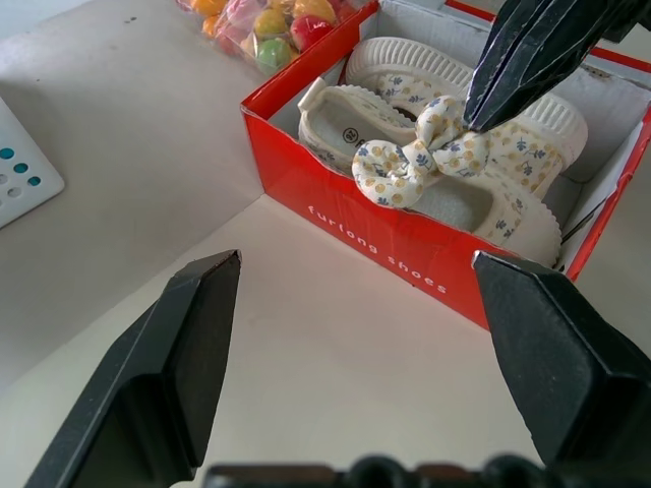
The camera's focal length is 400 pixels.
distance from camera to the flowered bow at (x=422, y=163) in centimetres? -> Around 17.4 cm.
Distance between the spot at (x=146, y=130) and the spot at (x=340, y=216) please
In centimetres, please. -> About 19.8 cm.
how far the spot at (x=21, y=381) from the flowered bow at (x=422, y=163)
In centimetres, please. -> 25.5 cm
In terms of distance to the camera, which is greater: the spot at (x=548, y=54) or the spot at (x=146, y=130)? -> The spot at (x=146, y=130) is the more distant one.
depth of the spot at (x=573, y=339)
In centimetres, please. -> Roughly 6.6 cm.
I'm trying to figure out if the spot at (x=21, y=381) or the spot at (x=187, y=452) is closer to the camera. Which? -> That would be the spot at (x=187, y=452).
